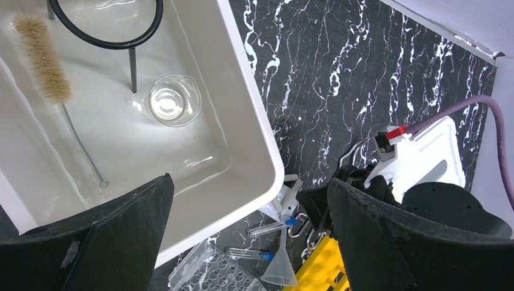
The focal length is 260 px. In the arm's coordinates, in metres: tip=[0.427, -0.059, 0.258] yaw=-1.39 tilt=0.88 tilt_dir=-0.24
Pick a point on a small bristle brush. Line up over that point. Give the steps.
Small bristle brush: at (31, 26)
Spot straight below the gripper: (174, 145)
Offset right in the image ≈ -0.150 m
Offset up in the image ≈ 0.133 m
Image right, in the arm's axes = (cos(yaw), sin(yaw)) = (cos(-1.39), sin(-1.39)) = (0.180, -0.984)
Image up, in the arm's axes = (-sin(yaw), cos(yaw)) = (0.984, 0.180)
Move = offset right * image right + offset up * image up = -0.150 * (0.180, -0.984) + 0.133 * (0.984, 0.180) = (0.104, 0.172) m
New position = tip + move = (0.427, -0.059) + (0.104, 0.172) = (0.531, 0.113) m
Length of the move = sqrt(0.104^2 + 0.172^2) = 0.201 m
Already lined up (within 0.02 m)? 0.201 >= 0.02, so no
